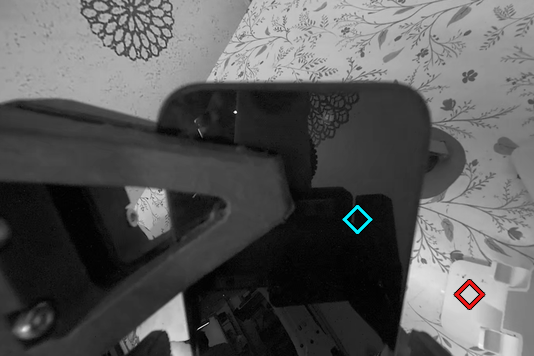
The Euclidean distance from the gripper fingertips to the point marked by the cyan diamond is 51 mm.
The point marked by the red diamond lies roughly 231 mm from the fingertips.
